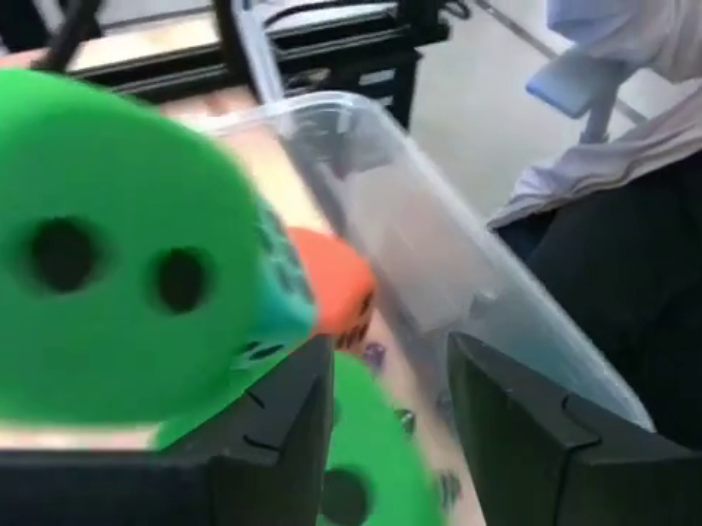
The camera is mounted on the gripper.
At what distance from the camera does the spot at pixel (x=142, y=370) appear, in cm? Answer: 11.4 cm.
Find the depth of the spot at pixel (x=122, y=336). [cm] Answer: 10.9 cm.
What's nearer the camera in this picture, the spot at pixel (x=353, y=159) or the spot at pixel (x=505, y=458)? Answer: The spot at pixel (x=505, y=458).
Would you say the spot at pixel (x=326, y=366) sits under 20 cm away from the camera? Reply YES or NO. Answer: YES.
From the viewpoint of this shot, is the spot at pixel (x=660, y=408) under 90 cm away? Reply YES or NO. Answer: YES.
What's the camera depth reading for the spot at pixel (x=650, y=488), in cm? Answer: 4.5 cm.
